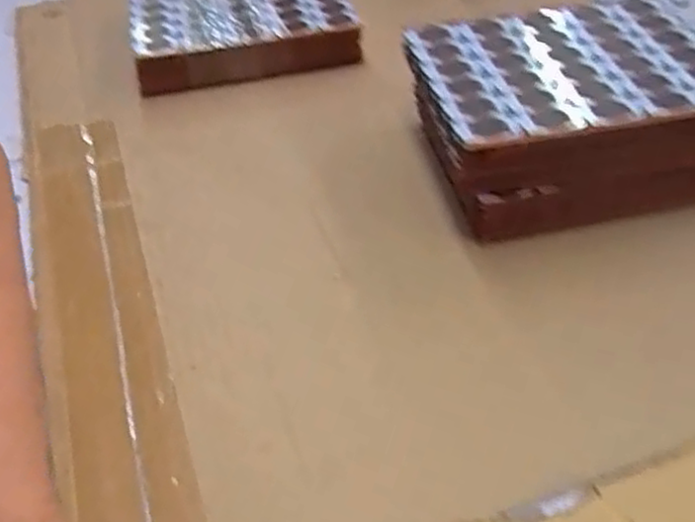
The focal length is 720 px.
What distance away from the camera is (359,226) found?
15.72 inches

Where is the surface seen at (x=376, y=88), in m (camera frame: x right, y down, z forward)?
(0.019, -0.115, 0.483)

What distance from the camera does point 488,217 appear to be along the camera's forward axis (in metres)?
0.357

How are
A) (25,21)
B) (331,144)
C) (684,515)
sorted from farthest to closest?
(25,21), (331,144), (684,515)

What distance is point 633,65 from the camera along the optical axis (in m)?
0.367

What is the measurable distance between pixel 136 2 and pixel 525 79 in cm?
29.3

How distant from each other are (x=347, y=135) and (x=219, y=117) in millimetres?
87

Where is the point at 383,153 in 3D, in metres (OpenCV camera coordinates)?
(0.021, -0.064, 0.430)

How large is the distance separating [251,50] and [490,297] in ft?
0.732

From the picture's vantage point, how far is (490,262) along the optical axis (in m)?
0.371

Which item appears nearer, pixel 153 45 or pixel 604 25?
pixel 604 25

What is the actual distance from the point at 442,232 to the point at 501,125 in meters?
0.071

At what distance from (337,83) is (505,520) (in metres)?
0.314

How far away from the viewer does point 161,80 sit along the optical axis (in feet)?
1.548

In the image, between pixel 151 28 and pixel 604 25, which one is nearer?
pixel 604 25

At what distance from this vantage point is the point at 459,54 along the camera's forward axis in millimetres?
379

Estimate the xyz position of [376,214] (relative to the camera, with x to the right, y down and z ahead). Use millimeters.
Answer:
(16, -26, 399)

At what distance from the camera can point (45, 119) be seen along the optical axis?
1.510ft

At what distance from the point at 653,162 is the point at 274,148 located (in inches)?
8.54

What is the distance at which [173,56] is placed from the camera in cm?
46.2

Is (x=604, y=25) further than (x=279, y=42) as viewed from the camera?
No

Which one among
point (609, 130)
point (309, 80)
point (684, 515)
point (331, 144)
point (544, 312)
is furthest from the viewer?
point (309, 80)

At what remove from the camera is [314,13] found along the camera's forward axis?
49.4 centimetres
